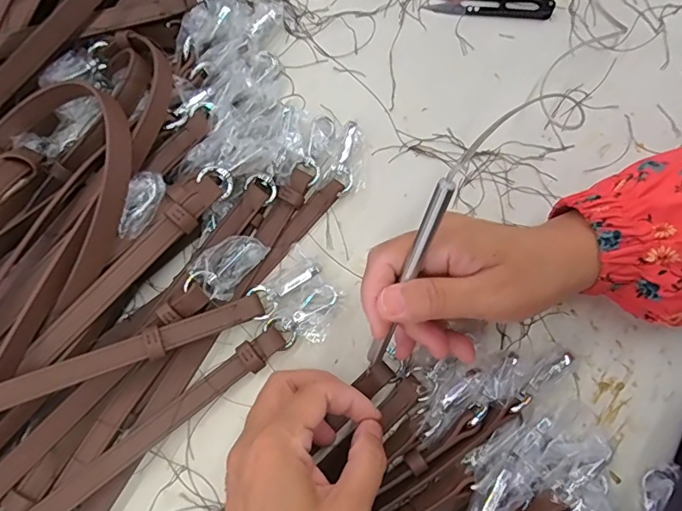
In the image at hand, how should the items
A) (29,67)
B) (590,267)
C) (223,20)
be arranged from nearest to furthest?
1. (590,267)
2. (29,67)
3. (223,20)

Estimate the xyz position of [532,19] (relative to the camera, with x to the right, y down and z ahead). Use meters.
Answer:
(0.154, -0.189, 0.379)

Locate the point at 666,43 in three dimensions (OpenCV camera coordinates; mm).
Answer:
(257, -167, 369)

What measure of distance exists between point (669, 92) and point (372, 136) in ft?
0.755

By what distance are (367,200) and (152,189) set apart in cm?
14.6

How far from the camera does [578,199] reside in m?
0.287

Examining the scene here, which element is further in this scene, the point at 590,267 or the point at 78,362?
the point at 78,362

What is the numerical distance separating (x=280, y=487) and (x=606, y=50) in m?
0.390

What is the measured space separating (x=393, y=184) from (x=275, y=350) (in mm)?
147

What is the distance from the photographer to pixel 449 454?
28.2 cm

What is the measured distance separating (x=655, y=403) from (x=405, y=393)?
0.519 feet

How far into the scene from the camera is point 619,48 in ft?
1.210

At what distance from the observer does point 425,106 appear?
0.370 m

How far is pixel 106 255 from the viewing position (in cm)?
30.2

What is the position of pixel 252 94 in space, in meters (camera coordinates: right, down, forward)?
(-0.065, -0.119, 0.357)

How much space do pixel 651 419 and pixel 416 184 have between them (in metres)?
0.218

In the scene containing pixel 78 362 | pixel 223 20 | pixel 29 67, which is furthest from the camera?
pixel 223 20

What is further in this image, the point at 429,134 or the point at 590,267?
the point at 429,134

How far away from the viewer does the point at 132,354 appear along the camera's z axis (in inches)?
11.57

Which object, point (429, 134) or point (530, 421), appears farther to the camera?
point (429, 134)

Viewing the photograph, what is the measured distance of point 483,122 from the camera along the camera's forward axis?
36.3 centimetres

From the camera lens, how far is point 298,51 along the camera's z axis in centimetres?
39.1

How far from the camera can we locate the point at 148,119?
0.313 m
